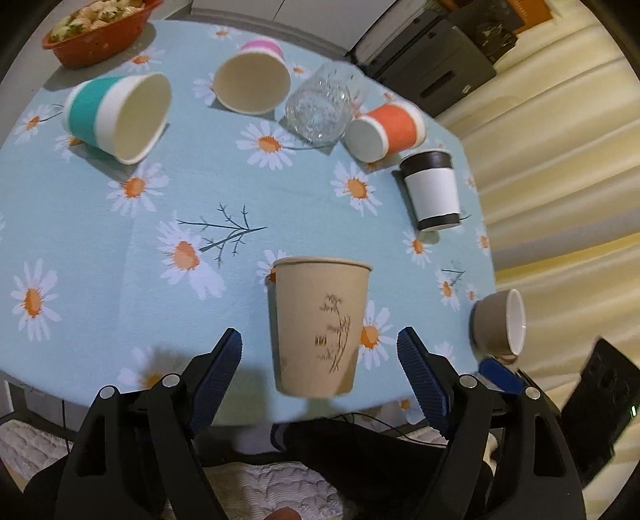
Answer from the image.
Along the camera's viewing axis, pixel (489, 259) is 39.9 cm out.
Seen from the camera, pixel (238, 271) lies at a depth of 18.2 cm.
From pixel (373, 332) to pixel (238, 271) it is 13.8 cm.
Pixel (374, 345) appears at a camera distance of 22.7 cm.
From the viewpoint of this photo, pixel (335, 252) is 23.0 cm away.
